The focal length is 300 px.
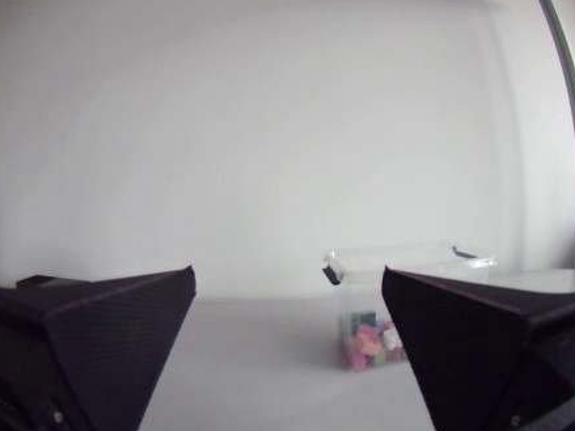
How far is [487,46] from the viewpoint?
0.830 metres

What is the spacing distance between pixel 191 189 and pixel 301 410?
623 mm

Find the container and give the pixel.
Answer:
(405, 263)

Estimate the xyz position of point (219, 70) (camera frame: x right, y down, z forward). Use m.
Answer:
(-0.198, -0.419, 0.770)

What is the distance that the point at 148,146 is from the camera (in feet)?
2.514

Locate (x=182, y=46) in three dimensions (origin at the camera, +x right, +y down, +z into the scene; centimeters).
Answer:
(-32.0, -50.9, 75.6)

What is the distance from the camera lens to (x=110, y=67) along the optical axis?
740mm

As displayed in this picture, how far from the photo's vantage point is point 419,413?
297 mm

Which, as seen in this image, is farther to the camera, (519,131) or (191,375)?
(519,131)

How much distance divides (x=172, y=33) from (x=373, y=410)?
1045mm

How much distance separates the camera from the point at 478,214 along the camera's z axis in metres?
0.853

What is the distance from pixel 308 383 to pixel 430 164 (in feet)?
2.357

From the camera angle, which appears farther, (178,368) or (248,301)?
(248,301)

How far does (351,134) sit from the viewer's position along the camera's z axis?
2.649 feet

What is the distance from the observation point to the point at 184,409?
0.328 metres

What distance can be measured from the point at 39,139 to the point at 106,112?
301mm

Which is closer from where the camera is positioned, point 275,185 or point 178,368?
point 178,368

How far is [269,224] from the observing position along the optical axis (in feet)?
2.636
